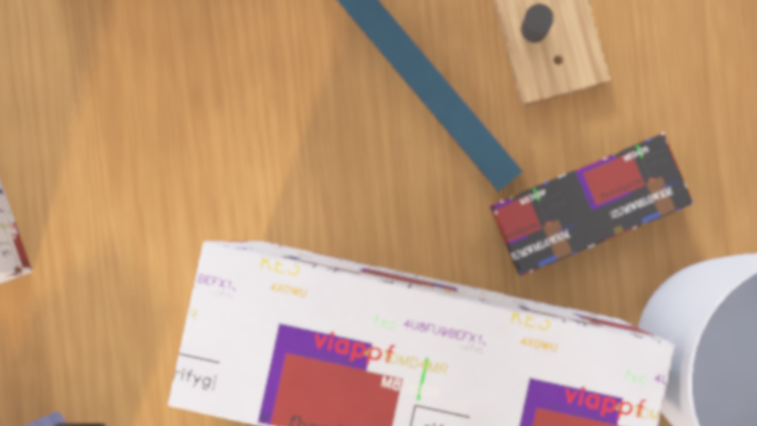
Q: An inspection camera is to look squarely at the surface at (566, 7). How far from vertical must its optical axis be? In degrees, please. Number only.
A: 0
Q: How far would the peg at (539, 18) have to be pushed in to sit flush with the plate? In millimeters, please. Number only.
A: 22
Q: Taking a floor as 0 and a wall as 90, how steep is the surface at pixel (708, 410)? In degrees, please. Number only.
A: 0
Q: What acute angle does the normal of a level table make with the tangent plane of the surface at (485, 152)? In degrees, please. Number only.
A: 90
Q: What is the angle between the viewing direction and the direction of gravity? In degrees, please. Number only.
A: 4
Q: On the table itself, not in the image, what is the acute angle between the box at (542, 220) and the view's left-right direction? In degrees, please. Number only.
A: 23
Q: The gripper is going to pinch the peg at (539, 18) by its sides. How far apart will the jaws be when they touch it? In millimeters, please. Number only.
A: 13
